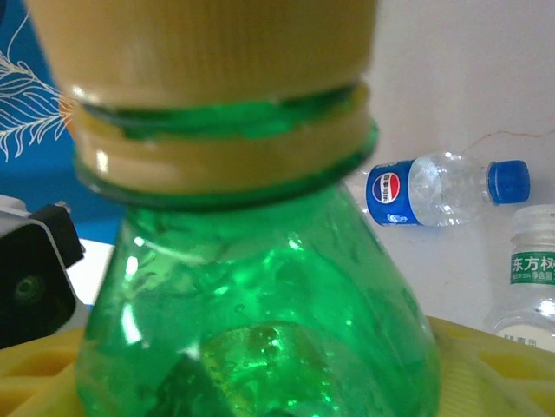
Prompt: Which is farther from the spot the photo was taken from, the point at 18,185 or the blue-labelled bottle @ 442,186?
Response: the point at 18,185

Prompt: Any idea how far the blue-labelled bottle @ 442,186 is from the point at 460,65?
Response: 14.9 cm

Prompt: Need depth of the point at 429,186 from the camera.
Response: 25.8 cm

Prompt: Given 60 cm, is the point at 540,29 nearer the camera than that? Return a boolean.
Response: true

